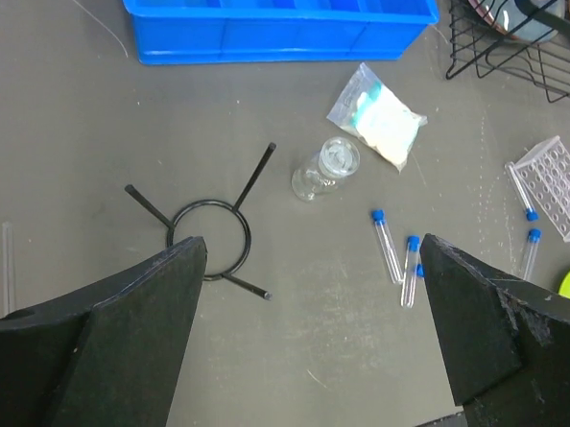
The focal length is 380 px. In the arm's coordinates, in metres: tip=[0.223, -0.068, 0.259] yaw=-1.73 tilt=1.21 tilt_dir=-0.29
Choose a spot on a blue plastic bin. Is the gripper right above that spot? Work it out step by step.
Blue plastic bin: pixel (196, 14)
Spot straight below the gripper: (233, 290)
Gap right in the picture ≈ -0.061 m
Gap up in the picture ≈ 0.240 m
Picture right, in the arm's axes = (cos(yaw), sin(yaw)) = (cos(-1.73), sin(-1.73)) = (-0.159, -0.987)
Picture up, in the arm's axes = (-sin(yaw), cos(yaw)) = (0.987, -0.159)
Move = gap right · picture right + gap up · picture up = -0.061 · (-0.159, -0.987) + 0.240 · (0.987, -0.159) = (0.247, 0.022) m
New position = tip + move = (0.223, -0.068) + (0.247, 0.022) = (0.470, -0.046) m
Distance to move = √(0.247² + 0.022²) = 0.248 m
Lined up (within 0.02 m)? 0.248 ≥ 0.02, so no
